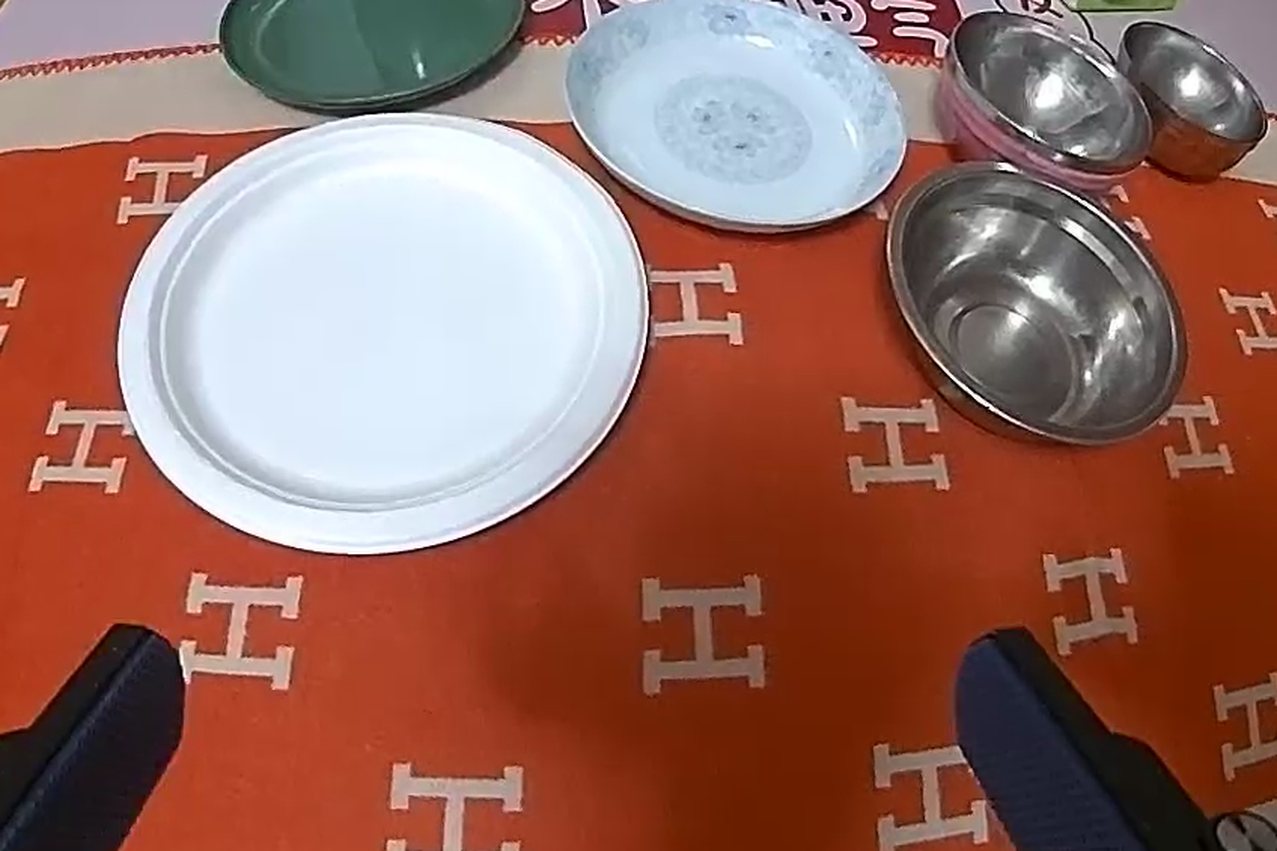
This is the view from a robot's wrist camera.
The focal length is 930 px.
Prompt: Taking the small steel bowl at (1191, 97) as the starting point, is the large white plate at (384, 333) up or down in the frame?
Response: down

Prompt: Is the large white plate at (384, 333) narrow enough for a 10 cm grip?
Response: no

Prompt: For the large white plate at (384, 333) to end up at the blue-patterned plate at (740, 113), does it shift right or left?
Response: right

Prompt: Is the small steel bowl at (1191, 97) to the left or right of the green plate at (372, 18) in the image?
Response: right

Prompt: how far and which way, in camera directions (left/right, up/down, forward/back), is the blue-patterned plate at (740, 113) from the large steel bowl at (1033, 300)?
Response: left: 13.8 cm / up: 10.3 cm / forward: 6.0 cm

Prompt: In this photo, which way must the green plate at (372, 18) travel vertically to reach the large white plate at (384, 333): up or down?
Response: down

